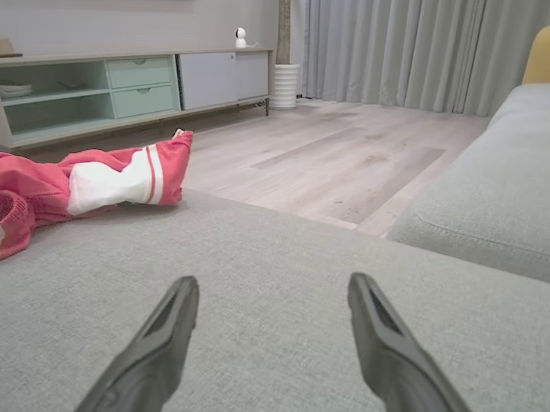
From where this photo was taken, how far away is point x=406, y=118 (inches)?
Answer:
123.8 inches
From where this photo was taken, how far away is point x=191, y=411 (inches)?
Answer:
7.0 inches
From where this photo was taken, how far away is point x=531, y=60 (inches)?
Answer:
94.7 inches
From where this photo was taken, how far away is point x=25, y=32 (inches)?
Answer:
78.1 inches
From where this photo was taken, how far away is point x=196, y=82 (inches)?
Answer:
97.3 inches
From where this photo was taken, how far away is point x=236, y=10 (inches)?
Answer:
124.2 inches
